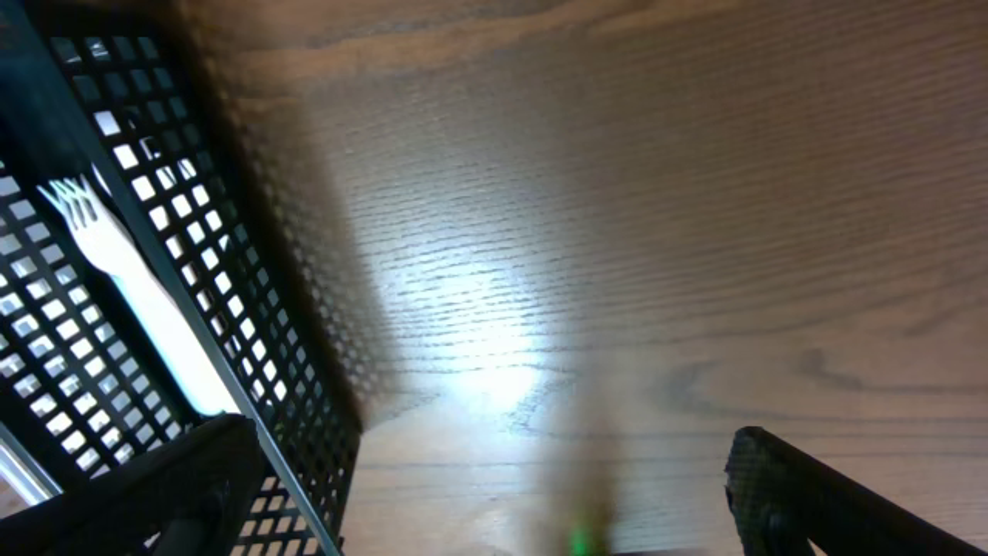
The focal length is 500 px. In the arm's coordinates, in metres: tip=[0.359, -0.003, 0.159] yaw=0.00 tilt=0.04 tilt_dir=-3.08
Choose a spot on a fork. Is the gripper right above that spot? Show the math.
Fork: pixel (101, 237)
Going straight down, the gripper lands at: (505, 201)
Offset right in the image ≈ -0.208 m
Offset up in the image ≈ -0.017 m
Image right, in the arm's axes = (cos(yaw), sin(yaw)) = (cos(0.00), sin(0.00)) = (1.000, 0.000)
Image up, in the arm's axes = (-sin(yaw), cos(yaw)) = (0.000, 1.000)
Move = offset right · image right + offset up · image up = -0.208 · (1.000, 0.000) + (-0.017) · (0.000, 1.000) = (-0.208, -0.017) m
Target = tip + move = (0.359, -0.003) + (-0.208, -0.017) = (0.151, -0.020) m
Length of the move = √((-0.208)² + (-0.017)²) = 0.209 m
Lined up (within 0.02 m)? 0.209 ≥ 0.02, so no
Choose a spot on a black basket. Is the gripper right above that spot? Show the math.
Black basket: pixel (115, 76)
Going straight down, the gripper lands at: (505, 201)
Offset right in the image ≈ -0.144 m
Offset up in the image ≈ 0.062 m
Image right, in the arm's axes = (cos(yaw), sin(yaw)) = (cos(0.00), sin(0.00)) = (1.000, 0.000)
Image up, in the arm's axes = (-sin(yaw), cos(yaw)) = (0.000, 1.000)
Move = offset right · image right + offset up · image up = -0.144 · (1.000, 0.000) + 0.062 · (0.000, 1.000) = (-0.144, 0.062) m
Target = tip + move = (0.359, -0.003) + (-0.144, 0.062) = (0.215, 0.059) m
Length of the move = √((-0.144)² + 0.062²) = 0.157 m
Lined up (within 0.02 m)? 0.157 ≥ 0.02, so no
